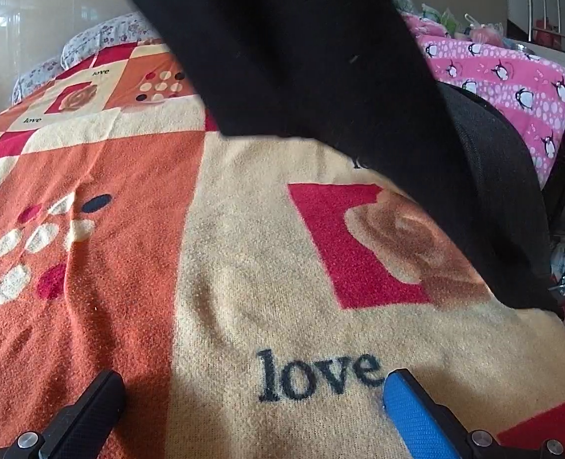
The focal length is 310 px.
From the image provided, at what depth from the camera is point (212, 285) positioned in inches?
5.91

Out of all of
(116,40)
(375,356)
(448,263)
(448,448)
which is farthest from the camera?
(116,40)

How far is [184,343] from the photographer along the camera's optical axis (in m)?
0.117

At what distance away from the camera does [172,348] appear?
0.374 feet

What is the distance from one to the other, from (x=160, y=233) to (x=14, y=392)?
13.4 cm

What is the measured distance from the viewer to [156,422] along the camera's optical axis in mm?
85

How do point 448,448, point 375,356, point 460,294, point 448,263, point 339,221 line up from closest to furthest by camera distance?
point 448,448, point 375,356, point 460,294, point 448,263, point 339,221

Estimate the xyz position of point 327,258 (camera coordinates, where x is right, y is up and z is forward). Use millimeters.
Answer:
(26, -16, 175)

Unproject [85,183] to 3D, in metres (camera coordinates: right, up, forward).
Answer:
(-0.190, 0.054, 0.255)

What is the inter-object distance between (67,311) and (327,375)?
0.131 metres

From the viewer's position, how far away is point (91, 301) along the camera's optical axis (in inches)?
5.19

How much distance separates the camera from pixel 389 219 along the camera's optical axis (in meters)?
0.225

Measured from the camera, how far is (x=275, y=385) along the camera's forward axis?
4.07 inches

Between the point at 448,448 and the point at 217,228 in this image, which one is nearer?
the point at 448,448

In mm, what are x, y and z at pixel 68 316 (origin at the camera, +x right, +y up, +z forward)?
(-106, -40, 120)

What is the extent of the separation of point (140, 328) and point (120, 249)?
7.1 cm

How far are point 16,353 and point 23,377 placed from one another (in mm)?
19

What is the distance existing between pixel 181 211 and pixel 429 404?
19.8 cm

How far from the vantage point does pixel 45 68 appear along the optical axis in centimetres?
77.0

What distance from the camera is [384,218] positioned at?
0.738ft

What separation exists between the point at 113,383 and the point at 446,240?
0.714 feet

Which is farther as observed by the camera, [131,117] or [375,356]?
[131,117]

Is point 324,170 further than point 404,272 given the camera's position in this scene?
Yes
